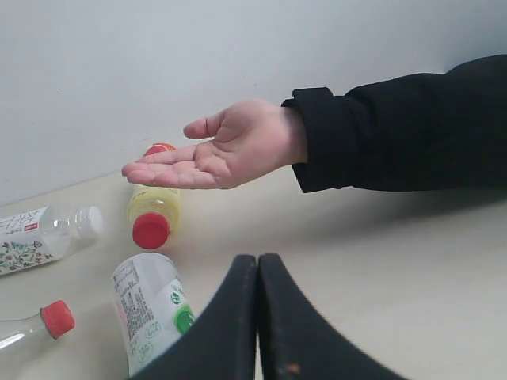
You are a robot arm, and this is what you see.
Prompt: Suppose a robot drags the yellow bottle near (154, 209) a little to the left. Relative to the image, is that away from the centre or toward the centre?
Response: away from the centre

Prompt: If the arm must stay on the far side of the green-label bottle near (151, 309) from the dark sleeve near (396, 131), which side of the green-label bottle near (151, 309) should it be on, left or right?
Response: left

Prompt: From the viewpoint of someone standing in front of the camera but facing away from the lens, on which side, right or left, does the green-label bottle near (151, 309) sit relative to the dark sleeve near (396, 131)?
Response: left

Prompt: Does the yellow bottle near (154, 209) fail to be farther from the camera than the green-label bottle near (151, 309)?
Response: no

Prompt: Which wording, farther from or closer to, turns 'the yellow bottle near (154, 209) is ___ the lens than the green-label bottle near (151, 309)' into an incorrect statement?
Response: closer to

